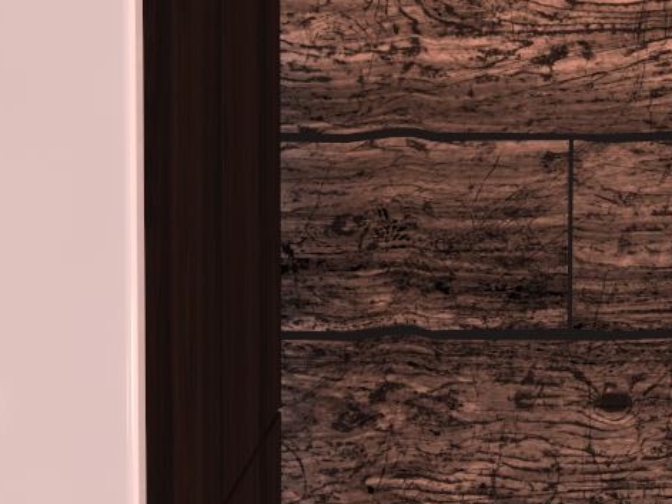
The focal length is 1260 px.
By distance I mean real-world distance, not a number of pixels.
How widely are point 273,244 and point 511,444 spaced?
1.43 feet

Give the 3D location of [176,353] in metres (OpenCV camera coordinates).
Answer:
(-0.05, 0.03, 0.38)

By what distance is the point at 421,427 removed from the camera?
123 centimetres

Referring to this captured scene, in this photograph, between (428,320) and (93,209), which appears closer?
(93,209)

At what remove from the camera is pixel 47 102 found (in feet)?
0.97

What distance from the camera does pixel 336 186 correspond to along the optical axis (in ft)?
4.05

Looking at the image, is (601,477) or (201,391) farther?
(601,477)

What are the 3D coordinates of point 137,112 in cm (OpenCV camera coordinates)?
(-5, -3, 30)

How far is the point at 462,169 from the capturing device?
1.23 metres

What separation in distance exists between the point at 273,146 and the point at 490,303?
395mm

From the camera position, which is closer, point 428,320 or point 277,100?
point 277,100

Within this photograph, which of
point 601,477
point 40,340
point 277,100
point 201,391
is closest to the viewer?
point 40,340

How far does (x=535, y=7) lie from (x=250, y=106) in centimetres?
62

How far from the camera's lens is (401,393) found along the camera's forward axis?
1.23 meters

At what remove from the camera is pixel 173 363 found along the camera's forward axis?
0.38 meters

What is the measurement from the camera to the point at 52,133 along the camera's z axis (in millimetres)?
297

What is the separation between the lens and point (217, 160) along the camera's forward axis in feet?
1.68

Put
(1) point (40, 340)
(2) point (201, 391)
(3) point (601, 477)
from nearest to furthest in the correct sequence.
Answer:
(1) point (40, 340)
(2) point (201, 391)
(3) point (601, 477)

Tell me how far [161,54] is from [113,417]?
0.38 feet

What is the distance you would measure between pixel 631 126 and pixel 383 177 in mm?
246

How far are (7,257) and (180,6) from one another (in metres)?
0.13

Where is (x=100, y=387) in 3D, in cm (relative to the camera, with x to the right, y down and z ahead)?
(-5, 3, 29)

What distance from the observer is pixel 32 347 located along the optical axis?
0.29 metres
